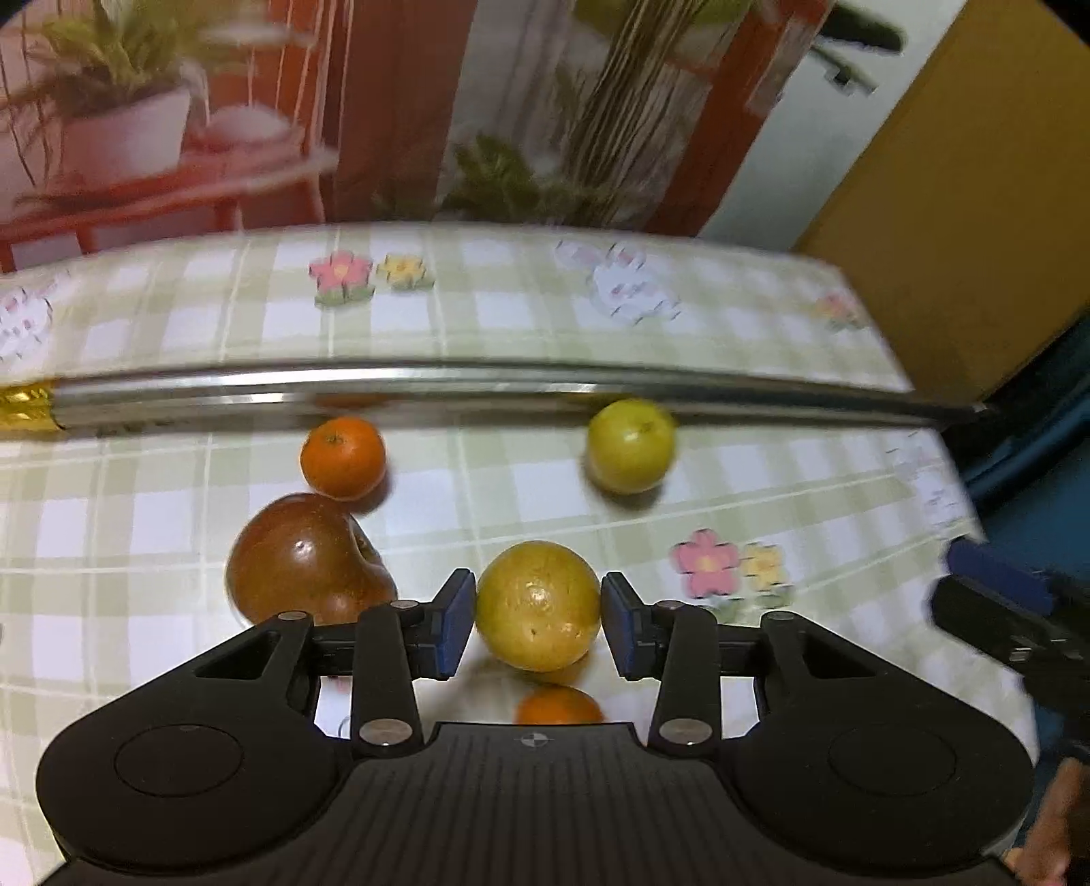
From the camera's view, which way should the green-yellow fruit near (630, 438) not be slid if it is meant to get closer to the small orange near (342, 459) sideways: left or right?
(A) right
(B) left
A
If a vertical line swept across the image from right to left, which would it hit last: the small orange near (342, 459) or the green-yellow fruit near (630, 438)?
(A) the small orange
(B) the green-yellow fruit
A
